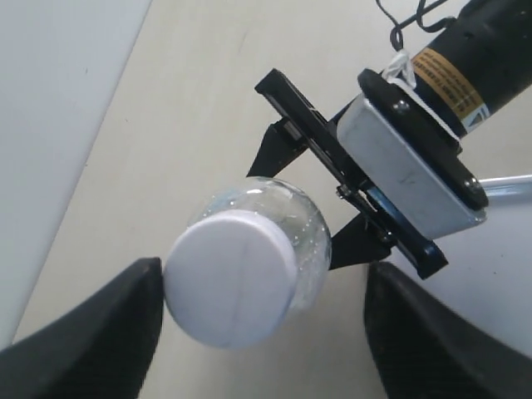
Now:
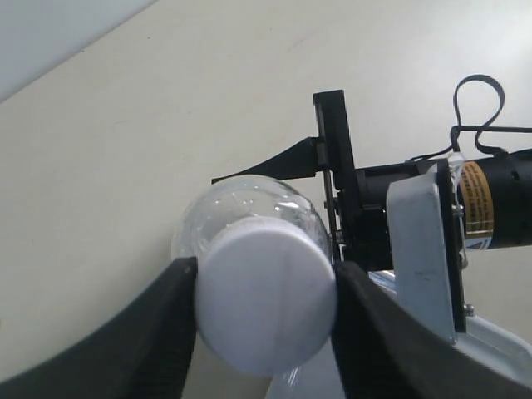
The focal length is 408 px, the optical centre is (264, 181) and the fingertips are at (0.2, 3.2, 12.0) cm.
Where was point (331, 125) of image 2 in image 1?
[285, 103]
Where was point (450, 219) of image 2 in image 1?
[398, 119]
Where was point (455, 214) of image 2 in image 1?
[401, 111]
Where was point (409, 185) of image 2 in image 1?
[348, 113]
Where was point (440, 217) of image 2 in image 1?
[385, 123]
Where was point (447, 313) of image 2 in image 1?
[450, 200]
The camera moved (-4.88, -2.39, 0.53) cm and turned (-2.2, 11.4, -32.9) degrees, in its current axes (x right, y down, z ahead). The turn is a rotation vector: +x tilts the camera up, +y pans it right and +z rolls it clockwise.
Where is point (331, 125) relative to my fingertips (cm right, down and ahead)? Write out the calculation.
Same point in image 1: (285, 103)
Lens distortion: small
Without the rotation = (285, 103) rotated by (2.2, -11.4, 32.9) degrees = (252, 89)
Shift in x = 252 − 331 = -79 px
Pixels from centre = 252 − 264 = -12 px
Depth = (focal length × move right − pixels from centre × move ahead) / shift = (408 × (-4.88) − (-12) × 0.53) / (-79) = (-1991.04 − (-6.36)) / (-79) = -1984.68 / (-79) = 25.1 cm
Right of the camera = (x − centre x) × depth / focal length = (331 − 264) × 25.1 / 408 = 4.1 cm
Down from the camera = (y − centre y) × depth / focal length = (125 − 181) × 25.1 / 408 = -3.4 cm
Offset = (right, down, depth) − fingertips = (4.1, -3.4, 25.1) − (0.2, 3.2, 12.0) = (3.9, -6.6, 13.1) cm
Between the fingers? no
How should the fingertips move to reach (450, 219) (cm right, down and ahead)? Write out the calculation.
Same point in image 1: (398, 119)
Lens distortion: small
Without the rotation = (398, 119) rotated by (2.2, -11.4, 32.9) degrees = (333, 164)
Shift in x = 333 − 450 = -117 px
Pixels from centre = 333 − 264 = 69 px
Depth = (focal length × move right − pixels from centre × move ahead) / shift = (408 × (-4.88) − 69 × 0.53) / (-117) = (-1991.04 − 36.57) / (-117) = -2027.61 / (-117) = 17.3 cm
Right of the camera = (x − centre x) × depth / focal length = (450 − 264) × 17.3 / 408 = 7.9 cm
Down from the camera = (y − centre y) × depth / focal length = (219 − 181) × 17.3 / 408 = 1.6 cm
Offset = (right, down, depth) − fingertips = (7.9, 1.6, 17.3) − (0.2, 3.2, 12.0) = (7.7, -1.6, 5.3) cm
Between the fingers? no
